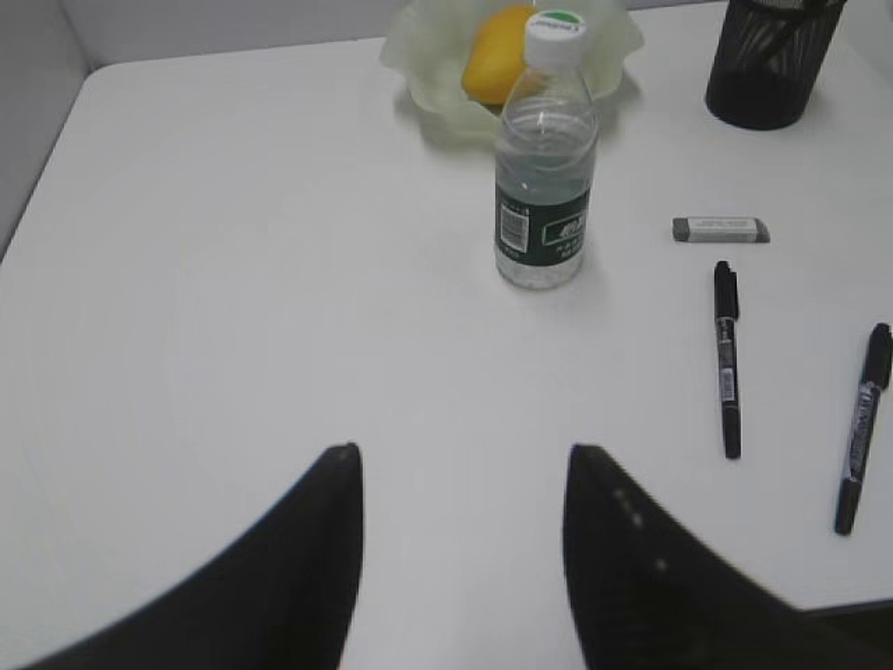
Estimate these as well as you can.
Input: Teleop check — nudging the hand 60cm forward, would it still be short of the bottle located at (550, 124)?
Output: no
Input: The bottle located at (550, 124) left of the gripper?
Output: no
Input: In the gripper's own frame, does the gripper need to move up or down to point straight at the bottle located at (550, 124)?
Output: up
